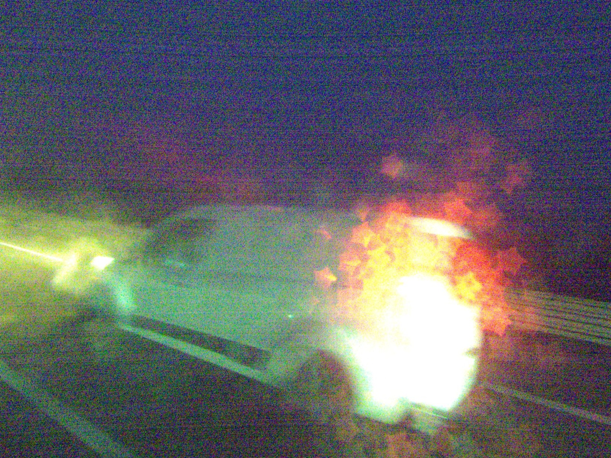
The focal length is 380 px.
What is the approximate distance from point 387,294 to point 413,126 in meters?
1.15

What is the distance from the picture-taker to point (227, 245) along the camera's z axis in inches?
142

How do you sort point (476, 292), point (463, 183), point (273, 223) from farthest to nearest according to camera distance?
point (273, 223)
point (463, 183)
point (476, 292)

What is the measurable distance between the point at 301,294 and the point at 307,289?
0.21 ft

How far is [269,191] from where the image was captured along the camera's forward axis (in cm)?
338

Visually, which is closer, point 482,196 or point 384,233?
point 482,196

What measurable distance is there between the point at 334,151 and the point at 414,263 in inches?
41.9

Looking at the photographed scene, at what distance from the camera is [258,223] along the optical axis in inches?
136

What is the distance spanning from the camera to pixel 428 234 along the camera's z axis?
265cm

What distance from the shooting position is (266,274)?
127 inches

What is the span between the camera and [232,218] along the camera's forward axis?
3649 mm

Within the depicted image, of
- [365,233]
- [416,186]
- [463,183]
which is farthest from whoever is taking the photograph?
[365,233]

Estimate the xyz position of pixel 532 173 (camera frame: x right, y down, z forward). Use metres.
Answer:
(1.37, -0.32, 2.27)

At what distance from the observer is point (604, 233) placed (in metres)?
37.1

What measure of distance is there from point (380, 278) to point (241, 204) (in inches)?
59.6

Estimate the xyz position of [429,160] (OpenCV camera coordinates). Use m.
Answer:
(0.86, -0.45, 2.62)

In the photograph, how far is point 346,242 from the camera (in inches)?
116

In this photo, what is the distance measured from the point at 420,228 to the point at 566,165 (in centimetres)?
98

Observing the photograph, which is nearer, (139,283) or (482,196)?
(482,196)

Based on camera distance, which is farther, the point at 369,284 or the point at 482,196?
the point at 369,284

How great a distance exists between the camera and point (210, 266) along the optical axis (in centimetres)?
357

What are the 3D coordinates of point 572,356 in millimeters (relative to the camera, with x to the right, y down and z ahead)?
(4872, 2239, 6738)

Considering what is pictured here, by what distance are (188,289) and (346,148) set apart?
2008 mm
